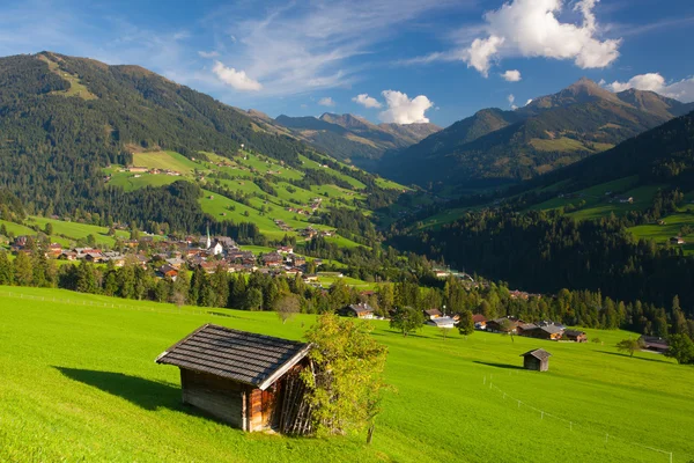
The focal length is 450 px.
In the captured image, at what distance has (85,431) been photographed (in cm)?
1628

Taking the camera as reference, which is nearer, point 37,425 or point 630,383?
point 37,425

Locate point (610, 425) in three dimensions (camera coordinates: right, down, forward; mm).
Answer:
(24125, 17762, 41125)

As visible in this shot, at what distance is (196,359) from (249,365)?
359 centimetres

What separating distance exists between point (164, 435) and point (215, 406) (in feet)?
15.2

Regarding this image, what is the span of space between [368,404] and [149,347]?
2879 centimetres

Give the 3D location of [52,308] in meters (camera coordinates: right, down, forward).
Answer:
(-40.97, 10.71, 62.44)

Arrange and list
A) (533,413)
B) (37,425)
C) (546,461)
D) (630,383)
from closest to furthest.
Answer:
(37,425) → (546,461) → (533,413) → (630,383)

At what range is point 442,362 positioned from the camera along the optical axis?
66.3m

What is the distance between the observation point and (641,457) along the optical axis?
3312cm

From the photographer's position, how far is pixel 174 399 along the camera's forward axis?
84.5 feet

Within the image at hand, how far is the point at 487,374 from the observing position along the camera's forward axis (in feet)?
202

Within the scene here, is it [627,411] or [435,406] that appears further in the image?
[627,411]

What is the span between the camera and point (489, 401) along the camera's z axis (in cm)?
4559

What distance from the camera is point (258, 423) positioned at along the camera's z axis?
23047 millimetres

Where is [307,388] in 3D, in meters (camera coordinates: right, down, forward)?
(-2.11, 8.30, 23.75)

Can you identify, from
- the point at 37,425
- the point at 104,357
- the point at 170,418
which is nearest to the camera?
the point at 37,425

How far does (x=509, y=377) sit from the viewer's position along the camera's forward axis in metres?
61.0

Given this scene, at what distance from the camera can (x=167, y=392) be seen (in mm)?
27172

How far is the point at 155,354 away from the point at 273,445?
2409 centimetres

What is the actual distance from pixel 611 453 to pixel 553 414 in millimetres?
9855

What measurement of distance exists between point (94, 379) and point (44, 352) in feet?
29.1

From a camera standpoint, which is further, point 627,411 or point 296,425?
point 627,411
